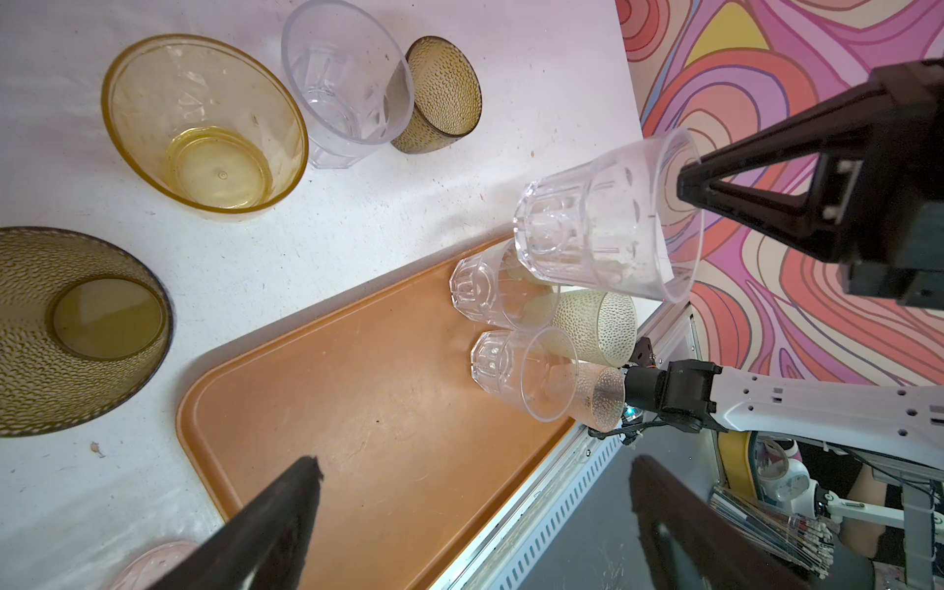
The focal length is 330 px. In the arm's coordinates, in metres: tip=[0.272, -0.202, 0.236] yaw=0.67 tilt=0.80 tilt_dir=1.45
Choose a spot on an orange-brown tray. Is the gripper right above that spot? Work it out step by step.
Orange-brown tray: pixel (359, 392)
Where the gripper would land: (310, 370)
Gap right in the image ~ 0.039 m
Gap up in the image ~ -0.021 m
Image right, in the arm's axes = (cos(yaw), sin(yaw)) = (cos(0.67), sin(0.67)) = (0.784, 0.621)
Image up, in the arm's axes = (-sin(yaw), cos(yaw)) = (-0.621, 0.784)
Move = gap right * image right + gap up * image up = 0.039 * (0.784, 0.621) + (-0.021) * (-0.621, 0.784) = (0.044, 0.008) m
Goal = tip + move = (0.272, -0.202) + (0.044, 0.008) = (0.316, -0.194) m
Distance to move = sqrt(0.044**2 + 0.008**2) = 0.045 m
Lined up (within 0.02 m)? 0.045 >= 0.02, so no
